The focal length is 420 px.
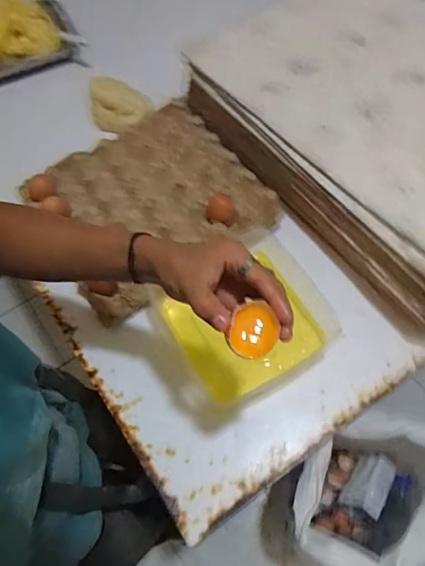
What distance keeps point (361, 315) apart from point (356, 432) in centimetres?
35.4

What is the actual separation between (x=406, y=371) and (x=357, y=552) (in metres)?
0.408

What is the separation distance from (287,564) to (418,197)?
1029 millimetres

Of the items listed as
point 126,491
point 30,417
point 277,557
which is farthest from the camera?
point 277,557

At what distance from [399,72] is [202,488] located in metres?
0.669

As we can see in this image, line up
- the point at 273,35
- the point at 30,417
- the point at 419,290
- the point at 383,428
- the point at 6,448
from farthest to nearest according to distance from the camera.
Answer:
the point at 383,428 → the point at 273,35 → the point at 419,290 → the point at 30,417 → the point at 6,448

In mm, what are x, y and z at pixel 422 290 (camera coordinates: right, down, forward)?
(261, 10, 521)

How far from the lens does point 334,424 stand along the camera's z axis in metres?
0.533

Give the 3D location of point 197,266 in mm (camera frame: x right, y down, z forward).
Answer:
(-12, -12, 343)

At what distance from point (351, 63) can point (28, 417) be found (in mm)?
676

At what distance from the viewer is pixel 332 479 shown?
1.056 meters

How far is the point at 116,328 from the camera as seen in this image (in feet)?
2.003

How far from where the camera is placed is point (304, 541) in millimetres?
745

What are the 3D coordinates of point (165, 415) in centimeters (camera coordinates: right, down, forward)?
(-6.2, 17.5, 54.9)

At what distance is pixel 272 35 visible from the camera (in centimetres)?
74.9

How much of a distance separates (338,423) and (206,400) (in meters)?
0.174

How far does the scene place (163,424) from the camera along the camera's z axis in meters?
0.546

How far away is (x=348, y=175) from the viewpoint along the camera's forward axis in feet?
1.930

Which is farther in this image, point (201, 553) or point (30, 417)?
point (201, 553)

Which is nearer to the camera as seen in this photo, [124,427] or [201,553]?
[124,427]

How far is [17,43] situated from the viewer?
84.9cm

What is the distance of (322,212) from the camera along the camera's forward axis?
0.612 m

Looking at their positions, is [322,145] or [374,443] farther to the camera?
[374,443]
